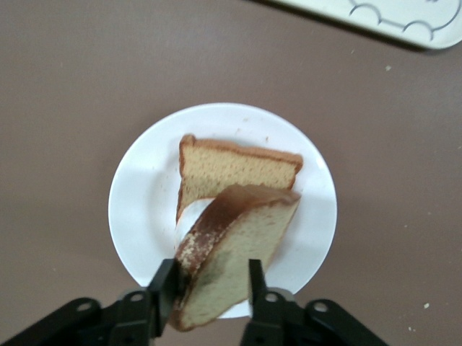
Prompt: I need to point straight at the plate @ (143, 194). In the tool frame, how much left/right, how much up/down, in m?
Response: left 0.078, up 0.025

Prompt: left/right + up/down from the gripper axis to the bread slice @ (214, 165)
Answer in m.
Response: left 0.006, up 0.056

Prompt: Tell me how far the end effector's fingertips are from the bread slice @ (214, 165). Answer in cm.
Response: 11.9

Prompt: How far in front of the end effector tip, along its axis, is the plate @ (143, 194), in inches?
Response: 4.7

